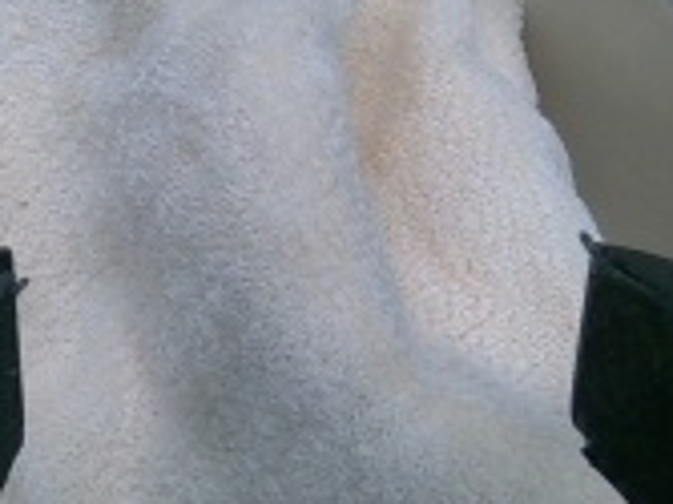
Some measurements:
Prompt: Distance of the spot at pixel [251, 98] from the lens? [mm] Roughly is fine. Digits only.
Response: 151

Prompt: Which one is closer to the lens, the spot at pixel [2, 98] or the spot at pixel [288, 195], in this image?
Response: spot at pixel [288, 195]

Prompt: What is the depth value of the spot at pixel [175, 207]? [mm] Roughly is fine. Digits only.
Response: 153

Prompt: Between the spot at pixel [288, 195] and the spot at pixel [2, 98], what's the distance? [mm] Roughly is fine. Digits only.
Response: 84

